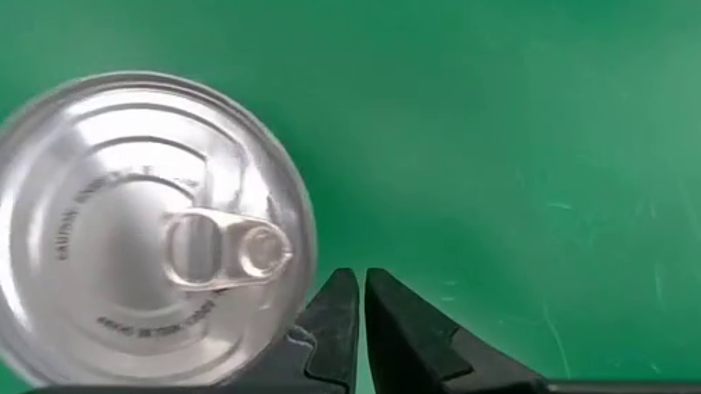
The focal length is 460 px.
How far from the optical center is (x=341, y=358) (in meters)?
0.064

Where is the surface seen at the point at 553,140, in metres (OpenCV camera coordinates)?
(0.065, -0.018, 0.152)

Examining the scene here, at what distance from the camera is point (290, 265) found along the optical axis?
118 millimetres

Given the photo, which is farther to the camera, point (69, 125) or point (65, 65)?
point (65, 65)

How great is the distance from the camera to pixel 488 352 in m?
0.067

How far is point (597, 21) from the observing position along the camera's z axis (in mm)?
152

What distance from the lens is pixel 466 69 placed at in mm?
149

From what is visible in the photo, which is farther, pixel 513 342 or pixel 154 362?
pixel 513 342

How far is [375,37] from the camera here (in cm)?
14.6

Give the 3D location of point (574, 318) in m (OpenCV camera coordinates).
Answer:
(0.075, 0.041, 0.155)

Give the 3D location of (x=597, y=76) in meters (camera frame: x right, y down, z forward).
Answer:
(0.080, -0.039, 0.153)

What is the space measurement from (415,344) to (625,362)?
12.6 cm

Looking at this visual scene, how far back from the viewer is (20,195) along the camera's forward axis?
105 millimetres

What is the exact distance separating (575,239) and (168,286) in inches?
5.01

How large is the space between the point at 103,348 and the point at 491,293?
11.6cm

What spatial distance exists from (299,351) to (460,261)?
9.6 cm

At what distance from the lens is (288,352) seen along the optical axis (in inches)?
2.56

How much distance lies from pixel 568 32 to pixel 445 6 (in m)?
0.041

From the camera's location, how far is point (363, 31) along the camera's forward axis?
145 mm

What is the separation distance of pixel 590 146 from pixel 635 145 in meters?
0.015

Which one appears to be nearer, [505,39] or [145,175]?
[145,175]
